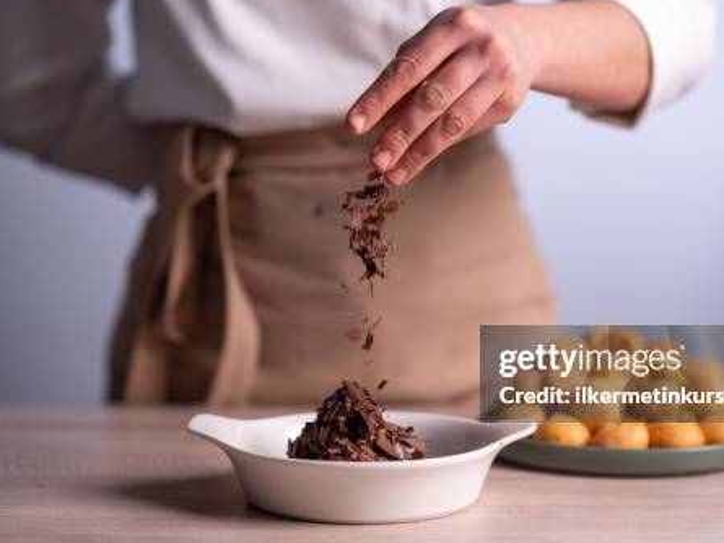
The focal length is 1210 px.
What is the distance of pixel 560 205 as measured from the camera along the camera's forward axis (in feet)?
8.80

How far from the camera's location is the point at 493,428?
1.02 metres

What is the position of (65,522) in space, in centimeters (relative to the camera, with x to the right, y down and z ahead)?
(-23, 19, 94)

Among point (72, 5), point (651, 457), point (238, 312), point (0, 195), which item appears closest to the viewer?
point (651, 457)

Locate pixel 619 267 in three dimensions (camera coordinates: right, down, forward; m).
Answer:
(0.58, -0.01, 2.70)

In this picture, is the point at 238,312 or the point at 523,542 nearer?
the point at 523,542

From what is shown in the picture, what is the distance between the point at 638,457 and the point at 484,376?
0.52 feet

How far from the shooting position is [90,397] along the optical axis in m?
2.75

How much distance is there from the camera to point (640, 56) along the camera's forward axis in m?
1.34

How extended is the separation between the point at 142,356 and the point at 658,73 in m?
0.77

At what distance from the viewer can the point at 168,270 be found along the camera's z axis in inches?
63.2

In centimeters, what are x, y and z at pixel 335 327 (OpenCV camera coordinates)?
(-3, 7, 158)

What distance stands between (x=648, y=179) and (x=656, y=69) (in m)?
1.36

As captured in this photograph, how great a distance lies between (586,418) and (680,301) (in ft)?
5.50

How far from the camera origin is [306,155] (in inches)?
62.0

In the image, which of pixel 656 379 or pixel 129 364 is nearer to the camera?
pixel 656 379

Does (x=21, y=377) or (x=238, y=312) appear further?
(x=21, y=377)

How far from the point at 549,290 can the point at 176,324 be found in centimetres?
52

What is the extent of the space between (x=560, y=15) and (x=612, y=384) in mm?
369

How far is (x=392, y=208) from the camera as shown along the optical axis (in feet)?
3.36

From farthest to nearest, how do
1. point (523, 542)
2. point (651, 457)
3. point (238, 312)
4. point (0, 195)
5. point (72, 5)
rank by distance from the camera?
1. point (0, 195)
2. point (72, 5)
3. point (238, 312)
4. point (651, 457)
5. point (523, 542)

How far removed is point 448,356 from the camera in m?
1.61

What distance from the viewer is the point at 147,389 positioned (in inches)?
65.5
